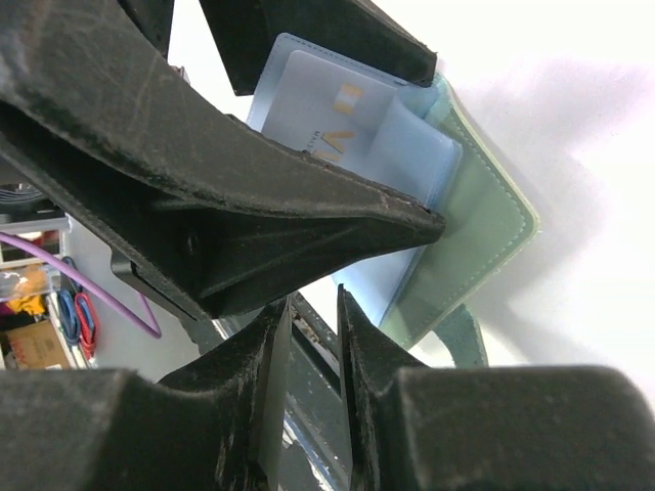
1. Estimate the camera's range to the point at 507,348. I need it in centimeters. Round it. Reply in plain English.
From where the picture was taken, the point at 507,348 is about 16 cm away.
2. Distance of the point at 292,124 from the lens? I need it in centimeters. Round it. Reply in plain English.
The distance between the lens and the point at 292,124 is 15 cm.
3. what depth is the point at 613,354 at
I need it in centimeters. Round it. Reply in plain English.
Looking through the camera, the point at 613,354 is about 13 cm away.
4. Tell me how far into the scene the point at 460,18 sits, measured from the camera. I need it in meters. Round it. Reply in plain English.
Looking through the camera, the point at 460,18 is about 0.15 m away.
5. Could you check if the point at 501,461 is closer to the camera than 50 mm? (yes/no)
yes
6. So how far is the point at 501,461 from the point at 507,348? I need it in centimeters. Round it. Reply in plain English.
As the crow flies, the point at 501,461 to the point at 507,348 is 15 cm.
